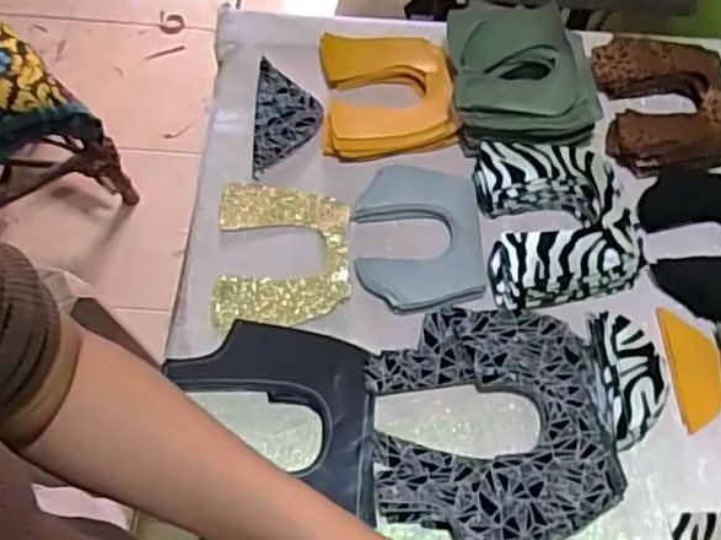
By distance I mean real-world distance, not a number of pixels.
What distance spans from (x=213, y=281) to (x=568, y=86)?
398 mm

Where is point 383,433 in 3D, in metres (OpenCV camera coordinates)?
(0.019, 0.134, 0.600)

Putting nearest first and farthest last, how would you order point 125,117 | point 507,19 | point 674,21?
point 507,19
point 674,21
point 125,117

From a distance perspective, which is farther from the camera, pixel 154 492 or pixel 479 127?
pixel 479 127

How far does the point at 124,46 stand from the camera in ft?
5.87

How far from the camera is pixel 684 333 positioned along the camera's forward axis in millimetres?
646

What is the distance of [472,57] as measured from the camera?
772mm

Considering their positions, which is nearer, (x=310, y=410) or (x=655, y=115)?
(x=310, y=410)

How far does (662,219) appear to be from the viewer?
719 millimetres

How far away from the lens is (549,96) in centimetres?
72.3

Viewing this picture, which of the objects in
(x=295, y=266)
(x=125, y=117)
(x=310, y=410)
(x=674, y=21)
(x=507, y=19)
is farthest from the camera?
(x=125, y=117)

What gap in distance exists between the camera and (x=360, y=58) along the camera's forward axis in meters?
0.78

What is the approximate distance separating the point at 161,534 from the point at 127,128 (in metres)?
1.26

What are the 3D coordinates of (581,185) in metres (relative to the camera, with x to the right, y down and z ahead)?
(0.210, -0.080, 0.690)

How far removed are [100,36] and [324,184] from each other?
4.229ft

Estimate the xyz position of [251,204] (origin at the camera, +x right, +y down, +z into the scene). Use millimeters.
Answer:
(-104, -63, 702)

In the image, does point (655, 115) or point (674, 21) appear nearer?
point (655, 115)

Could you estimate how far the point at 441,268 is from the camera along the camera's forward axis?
662 millimetres

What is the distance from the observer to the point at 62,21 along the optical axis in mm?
1788

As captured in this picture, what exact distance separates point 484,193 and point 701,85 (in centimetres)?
28.6

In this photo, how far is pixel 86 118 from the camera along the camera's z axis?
4.304ft

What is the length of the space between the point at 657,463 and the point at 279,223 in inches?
15.45

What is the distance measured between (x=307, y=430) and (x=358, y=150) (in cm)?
28.8
